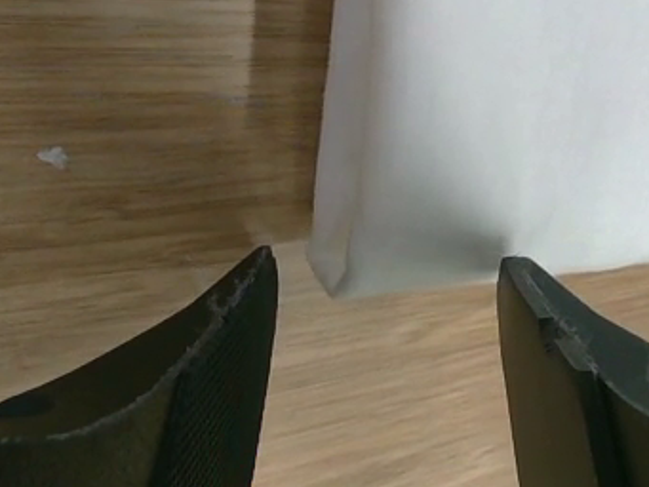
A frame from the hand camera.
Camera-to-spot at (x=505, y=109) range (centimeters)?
13.1 cm.
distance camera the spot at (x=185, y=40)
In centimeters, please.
13.6 cm.
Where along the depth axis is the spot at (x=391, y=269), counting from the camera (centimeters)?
13.8 cm.
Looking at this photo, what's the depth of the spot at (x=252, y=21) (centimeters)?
13.9 cm.
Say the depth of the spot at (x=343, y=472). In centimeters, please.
19.4 cm.
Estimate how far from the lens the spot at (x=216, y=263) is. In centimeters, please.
15.6 cm.
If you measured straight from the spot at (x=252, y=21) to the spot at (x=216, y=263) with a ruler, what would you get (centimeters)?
4.9 cm.
